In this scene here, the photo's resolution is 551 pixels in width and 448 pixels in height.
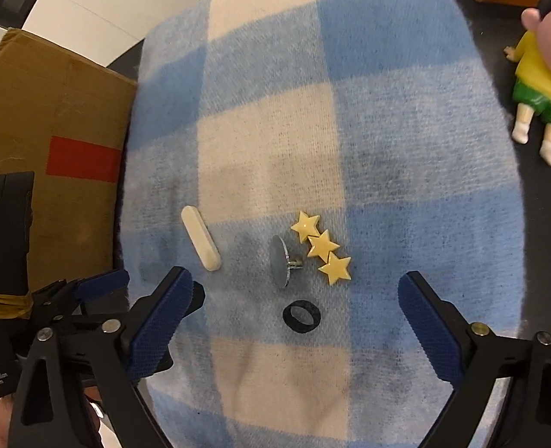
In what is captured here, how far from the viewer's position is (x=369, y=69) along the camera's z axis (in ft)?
0.557

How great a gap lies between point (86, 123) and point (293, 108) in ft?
0.801

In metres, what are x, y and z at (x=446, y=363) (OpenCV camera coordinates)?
(0.054, 0.047, 0.064)

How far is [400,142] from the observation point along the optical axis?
0.162 meters

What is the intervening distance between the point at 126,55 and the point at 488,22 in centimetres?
49.8

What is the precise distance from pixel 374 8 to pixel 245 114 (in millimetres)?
153

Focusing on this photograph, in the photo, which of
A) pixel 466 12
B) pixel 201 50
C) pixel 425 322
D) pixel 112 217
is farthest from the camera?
pixel 112 217

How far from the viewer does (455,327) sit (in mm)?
68

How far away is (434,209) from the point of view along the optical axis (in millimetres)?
154

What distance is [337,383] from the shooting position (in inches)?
7.10

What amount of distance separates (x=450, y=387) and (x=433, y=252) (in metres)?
0.113

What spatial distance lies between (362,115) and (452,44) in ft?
0.337

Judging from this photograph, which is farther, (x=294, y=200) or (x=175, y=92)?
(x=175, y=92)

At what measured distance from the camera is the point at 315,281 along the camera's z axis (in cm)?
18.9

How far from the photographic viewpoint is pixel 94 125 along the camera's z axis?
250 mm

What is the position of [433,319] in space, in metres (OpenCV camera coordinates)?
(0.056, 0.036, 0.079)

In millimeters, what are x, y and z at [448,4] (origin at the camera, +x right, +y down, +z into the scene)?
(148, -187, 132)

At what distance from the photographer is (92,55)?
3.276 feet

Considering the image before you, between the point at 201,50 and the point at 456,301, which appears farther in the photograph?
the point at 201,50

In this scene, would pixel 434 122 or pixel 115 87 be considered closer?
pixel 434 122

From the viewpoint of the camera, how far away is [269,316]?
0.672ft

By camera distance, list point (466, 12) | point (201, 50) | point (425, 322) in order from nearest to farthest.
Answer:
point (425, 322) → point (466, 12) → point (201, 50)

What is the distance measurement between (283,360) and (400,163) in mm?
176
